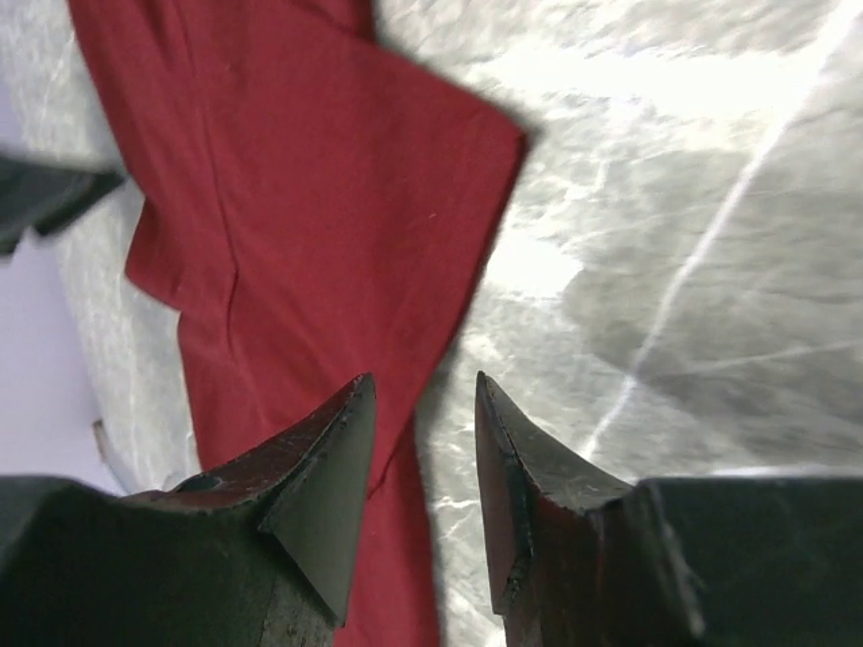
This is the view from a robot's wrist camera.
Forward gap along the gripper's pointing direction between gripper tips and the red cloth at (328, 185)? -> around 99 mm
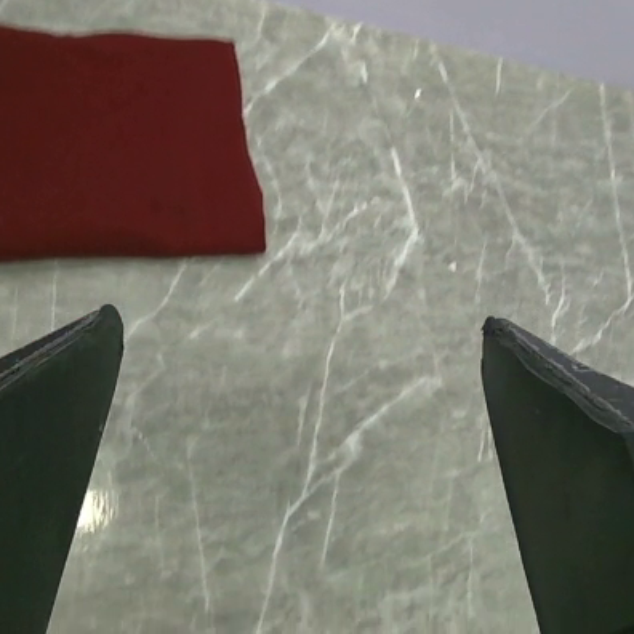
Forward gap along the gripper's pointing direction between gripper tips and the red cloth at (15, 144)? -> around 253 mm
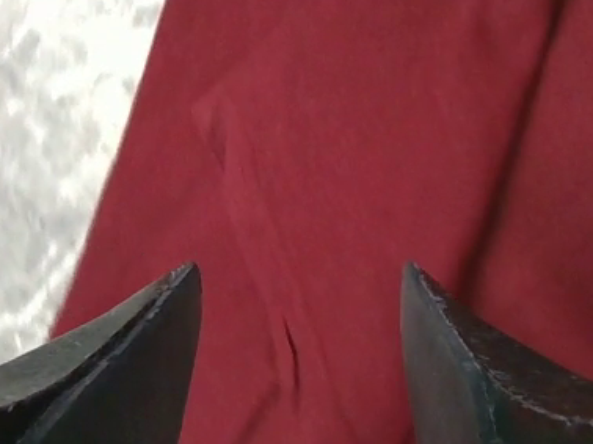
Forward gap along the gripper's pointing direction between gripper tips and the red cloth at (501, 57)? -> around 77 mm
